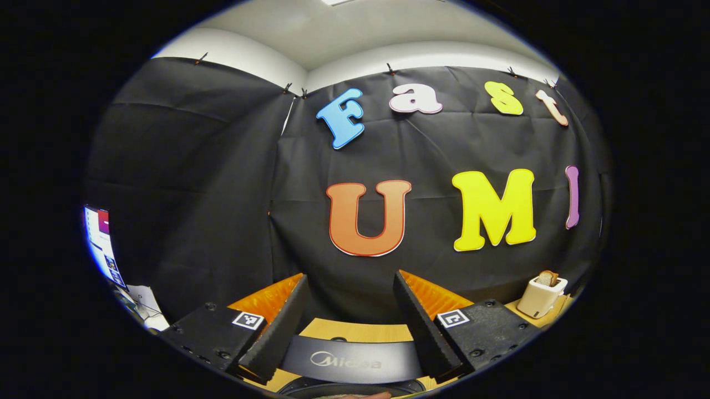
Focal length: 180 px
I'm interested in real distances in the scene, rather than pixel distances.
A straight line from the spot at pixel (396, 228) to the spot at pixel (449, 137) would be 40.8 cm long.
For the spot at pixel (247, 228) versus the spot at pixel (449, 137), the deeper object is the spot at pixel (247, 228).
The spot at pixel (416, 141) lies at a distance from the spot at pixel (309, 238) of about 56.8 cm.
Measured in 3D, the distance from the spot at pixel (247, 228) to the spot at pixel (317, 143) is 51.9 cm.
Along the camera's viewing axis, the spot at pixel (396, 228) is 55.0 cm out.
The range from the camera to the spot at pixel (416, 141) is 58.4 cm.
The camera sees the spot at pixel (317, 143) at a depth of 76.2 cm.
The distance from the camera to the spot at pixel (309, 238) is 62.8 cm.
